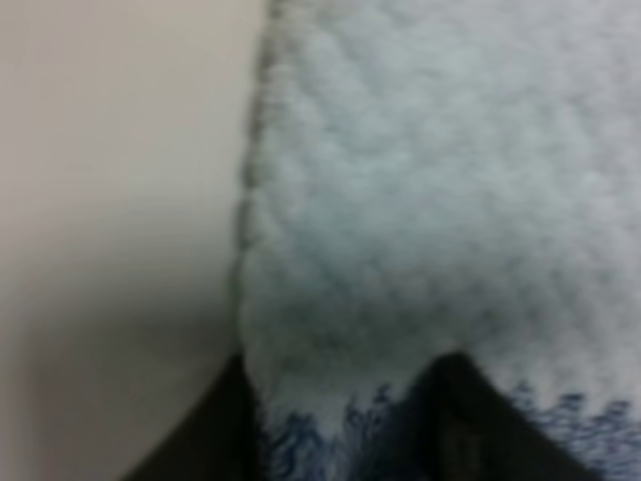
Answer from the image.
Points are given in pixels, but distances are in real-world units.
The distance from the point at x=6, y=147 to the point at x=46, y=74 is 0.014 metres.
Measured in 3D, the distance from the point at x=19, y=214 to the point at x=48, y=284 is 0.013 metres.
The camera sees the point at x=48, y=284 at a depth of 0.108 metres.
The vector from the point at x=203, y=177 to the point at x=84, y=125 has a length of 0.020 metres.
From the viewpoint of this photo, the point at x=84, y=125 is 0.099 metres away.
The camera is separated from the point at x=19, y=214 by 0.103 metres.
